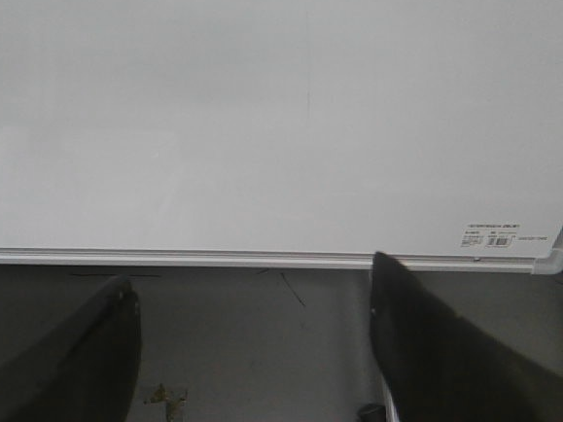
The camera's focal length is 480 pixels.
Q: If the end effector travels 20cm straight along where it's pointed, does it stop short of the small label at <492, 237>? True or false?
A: True.
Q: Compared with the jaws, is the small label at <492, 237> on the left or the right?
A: Easy: right.
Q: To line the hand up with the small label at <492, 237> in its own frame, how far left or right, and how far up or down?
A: You'd move 21.2cm right and 13.1cm down.
